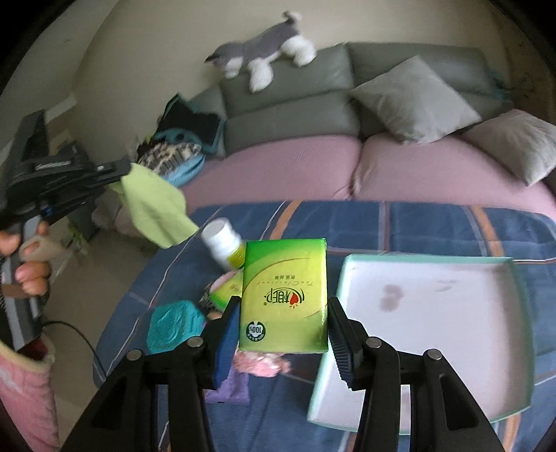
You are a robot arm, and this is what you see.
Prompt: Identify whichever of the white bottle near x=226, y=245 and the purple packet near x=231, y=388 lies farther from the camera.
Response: That would be the white bottle.

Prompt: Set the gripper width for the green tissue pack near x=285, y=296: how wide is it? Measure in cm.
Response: 4.4 cm or so.

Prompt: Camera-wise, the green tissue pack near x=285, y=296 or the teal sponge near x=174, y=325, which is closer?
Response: I'd say the green tissue pack.

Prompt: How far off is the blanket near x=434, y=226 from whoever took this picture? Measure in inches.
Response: Depth: 12.3 in.

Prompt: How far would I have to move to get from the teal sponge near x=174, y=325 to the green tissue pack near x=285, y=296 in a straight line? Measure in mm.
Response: Roughly 203 mm in a straight line.

